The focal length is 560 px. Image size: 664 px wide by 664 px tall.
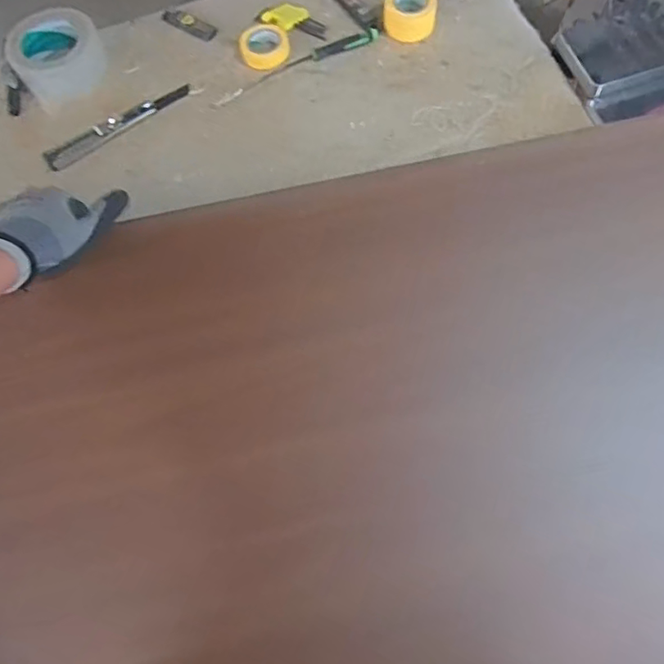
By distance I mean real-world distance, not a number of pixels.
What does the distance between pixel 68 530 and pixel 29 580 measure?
4.9 centimetres

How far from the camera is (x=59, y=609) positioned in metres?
0.500

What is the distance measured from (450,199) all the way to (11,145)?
0.582 metres

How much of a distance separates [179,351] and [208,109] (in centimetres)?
33.7

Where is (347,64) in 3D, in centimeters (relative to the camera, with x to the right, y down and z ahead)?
(2.1, -34.8, 72.7)

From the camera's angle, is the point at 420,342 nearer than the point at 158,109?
Yes

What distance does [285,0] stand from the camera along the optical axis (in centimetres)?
77.3

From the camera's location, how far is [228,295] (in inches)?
22.45

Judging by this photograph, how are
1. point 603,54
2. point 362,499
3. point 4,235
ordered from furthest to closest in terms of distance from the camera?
point 603,54 → point 362,499 → point 4,235

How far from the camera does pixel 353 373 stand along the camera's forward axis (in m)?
0.602

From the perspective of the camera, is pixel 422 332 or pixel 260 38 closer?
pixel 422 332

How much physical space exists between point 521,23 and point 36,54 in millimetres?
638

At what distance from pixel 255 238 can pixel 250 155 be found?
152mm

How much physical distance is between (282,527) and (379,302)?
0.844 ft

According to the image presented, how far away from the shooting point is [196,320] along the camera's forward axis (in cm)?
56.7

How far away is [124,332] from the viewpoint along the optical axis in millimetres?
561

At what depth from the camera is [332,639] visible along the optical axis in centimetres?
56.0

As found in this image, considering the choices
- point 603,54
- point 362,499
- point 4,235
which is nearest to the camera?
point 4,235

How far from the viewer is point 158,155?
2.277 feet

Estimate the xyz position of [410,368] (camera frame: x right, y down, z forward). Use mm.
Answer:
(87, 41, 613)

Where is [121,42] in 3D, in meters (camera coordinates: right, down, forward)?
(-0.285, -0.393, 0.767)

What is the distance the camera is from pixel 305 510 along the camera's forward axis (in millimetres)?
579

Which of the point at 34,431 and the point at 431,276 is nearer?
the point at 34,431
